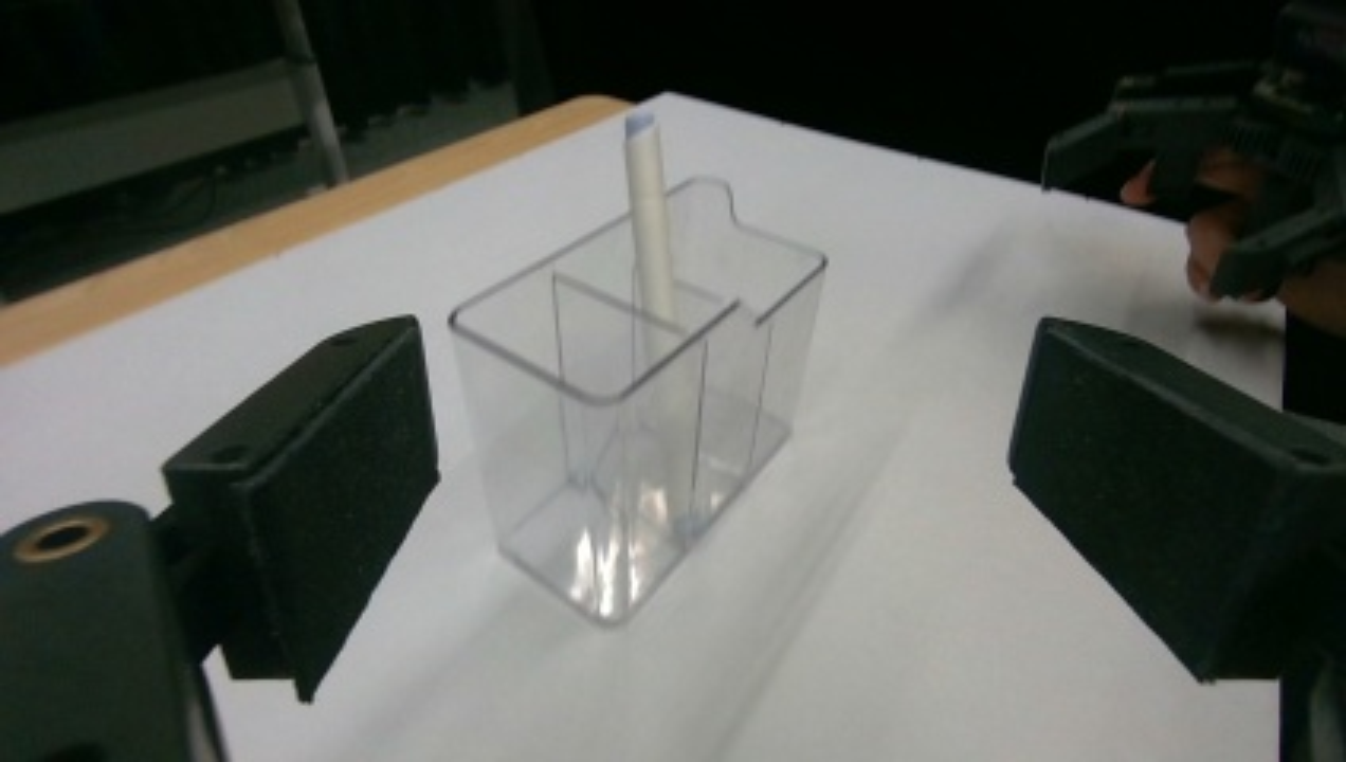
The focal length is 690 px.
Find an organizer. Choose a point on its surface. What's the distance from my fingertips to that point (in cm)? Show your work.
Where the fingertips would meet: pixel (735, 420), depth ≈ 11.2 cm
Organizer: pixel (633, 401), depth ≈ 17.2 cm
Forward = object depth - fingertip depth = 17.2 - 11.2 = 6.0 cm
Right of the fingertips ≈ -2.0 cm
Down from the fingertips ≈ -0.1 cm
Total distance = √(forward² + right² + down²) = √(6.0² + (-2.0)² + (-0.1)²) = 6.3 cm
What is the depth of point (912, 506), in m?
0.274
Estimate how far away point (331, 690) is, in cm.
21.1
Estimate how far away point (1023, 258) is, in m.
0.434
